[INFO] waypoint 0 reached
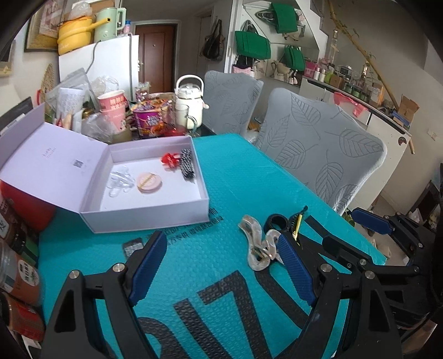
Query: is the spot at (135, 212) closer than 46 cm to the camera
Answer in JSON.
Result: {"result": true}
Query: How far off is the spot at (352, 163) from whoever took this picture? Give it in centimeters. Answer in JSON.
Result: {"result_cm": 38.3}
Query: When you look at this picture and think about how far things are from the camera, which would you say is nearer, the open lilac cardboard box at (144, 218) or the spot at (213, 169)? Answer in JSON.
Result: {"result": "open lilac cardboard box at (144, 218)"}
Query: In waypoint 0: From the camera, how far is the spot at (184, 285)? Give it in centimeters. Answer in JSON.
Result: {"result_cm": 20.9}
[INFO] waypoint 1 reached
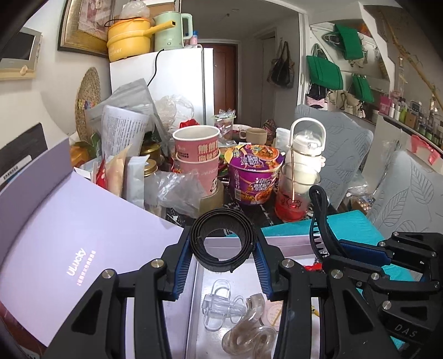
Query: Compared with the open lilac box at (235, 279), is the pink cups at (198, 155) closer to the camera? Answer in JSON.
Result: {"result": false}
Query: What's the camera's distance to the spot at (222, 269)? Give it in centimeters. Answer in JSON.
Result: {"result_cm": 9.4}
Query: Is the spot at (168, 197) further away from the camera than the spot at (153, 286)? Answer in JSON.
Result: {"result": true}
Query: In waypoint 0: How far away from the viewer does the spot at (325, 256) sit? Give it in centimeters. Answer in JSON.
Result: {"result_cm": 25.2}
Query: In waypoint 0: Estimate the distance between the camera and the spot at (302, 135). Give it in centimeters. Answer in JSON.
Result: {"result_cm": 49.9}
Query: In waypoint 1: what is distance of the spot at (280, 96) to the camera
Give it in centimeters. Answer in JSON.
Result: {"result_cm": 191.9}
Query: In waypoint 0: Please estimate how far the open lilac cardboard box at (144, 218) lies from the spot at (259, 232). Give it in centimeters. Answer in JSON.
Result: {"result_cm": 18.2}
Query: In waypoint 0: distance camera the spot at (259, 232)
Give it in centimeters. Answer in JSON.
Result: {"result_cm": 25.1}
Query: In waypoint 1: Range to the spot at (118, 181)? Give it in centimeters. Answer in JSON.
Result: {"result_cm": 23.9}
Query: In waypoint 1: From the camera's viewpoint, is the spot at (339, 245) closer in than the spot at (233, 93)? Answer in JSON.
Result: {"result": true}
